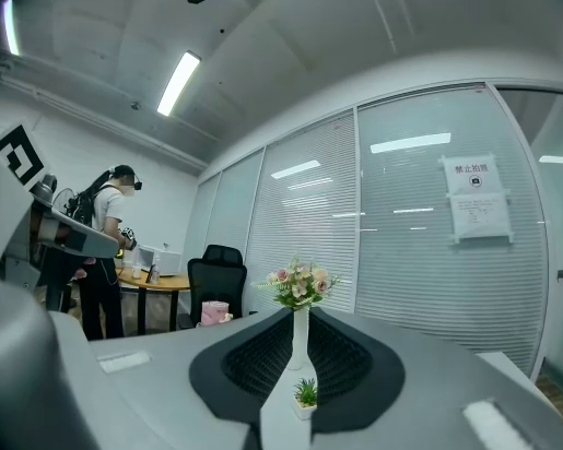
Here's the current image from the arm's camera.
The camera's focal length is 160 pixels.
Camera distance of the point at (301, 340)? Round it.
43 centimetres

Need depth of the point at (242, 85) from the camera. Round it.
211 centimetres

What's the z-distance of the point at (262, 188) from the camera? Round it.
165 centimetres

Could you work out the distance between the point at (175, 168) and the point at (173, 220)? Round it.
102 centimetres

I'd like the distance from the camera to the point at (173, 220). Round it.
290 centimetres

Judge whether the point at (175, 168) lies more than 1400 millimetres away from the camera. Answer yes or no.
yes

